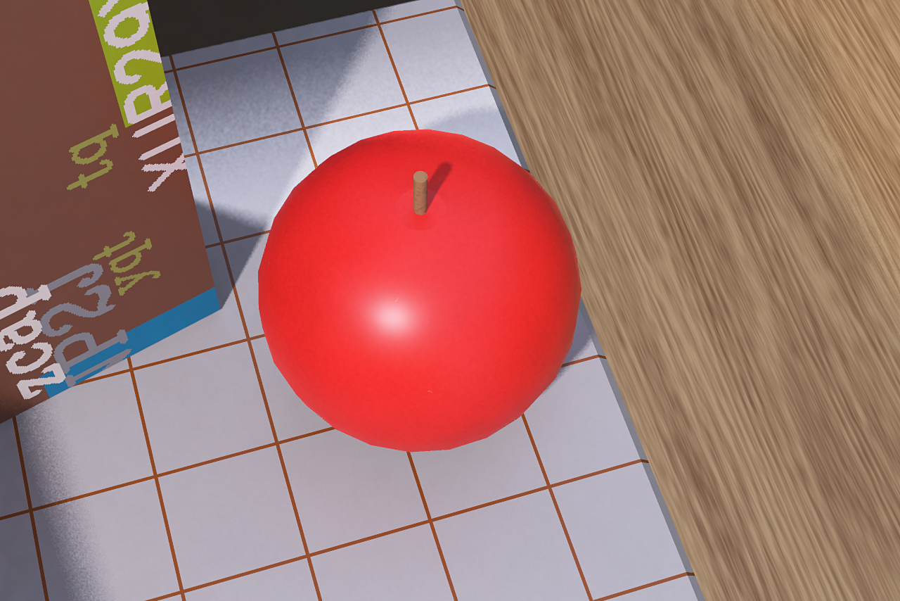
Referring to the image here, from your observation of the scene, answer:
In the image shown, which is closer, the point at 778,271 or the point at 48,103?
the point at 48,103

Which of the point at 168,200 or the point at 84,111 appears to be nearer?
the point at 84,111

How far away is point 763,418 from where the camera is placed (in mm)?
1267

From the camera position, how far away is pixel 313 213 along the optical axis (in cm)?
26.4

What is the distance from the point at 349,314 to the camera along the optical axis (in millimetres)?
255

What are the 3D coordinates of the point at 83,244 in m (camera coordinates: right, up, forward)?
(-0.068, 0.010, 0.267)

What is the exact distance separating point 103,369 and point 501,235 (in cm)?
9.7

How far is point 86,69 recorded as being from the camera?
231mm

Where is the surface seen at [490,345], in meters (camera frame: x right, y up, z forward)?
(0.007, -0.008, 0.257)

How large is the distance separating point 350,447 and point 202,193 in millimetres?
72

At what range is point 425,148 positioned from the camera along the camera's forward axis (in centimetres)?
26.9

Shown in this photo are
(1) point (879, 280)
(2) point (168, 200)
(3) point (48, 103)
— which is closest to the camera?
(3) point (48, 103)

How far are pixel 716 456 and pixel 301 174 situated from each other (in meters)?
0.968

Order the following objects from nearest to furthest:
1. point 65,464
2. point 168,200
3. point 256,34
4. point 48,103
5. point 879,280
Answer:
point 48,103 → point 168,200 → point 65,464 → point 256,34 → point 879,280

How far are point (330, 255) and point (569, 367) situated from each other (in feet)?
0.238

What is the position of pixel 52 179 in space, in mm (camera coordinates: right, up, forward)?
(-68, 21, 247)

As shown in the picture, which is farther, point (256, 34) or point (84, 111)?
point (256, 34)

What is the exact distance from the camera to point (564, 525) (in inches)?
11.45

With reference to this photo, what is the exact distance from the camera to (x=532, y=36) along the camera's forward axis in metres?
1.474

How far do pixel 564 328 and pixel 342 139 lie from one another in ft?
0.300

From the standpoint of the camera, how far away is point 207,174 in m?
0.331

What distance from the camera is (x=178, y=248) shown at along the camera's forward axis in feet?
0.936

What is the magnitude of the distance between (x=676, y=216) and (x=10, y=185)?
116.5cm
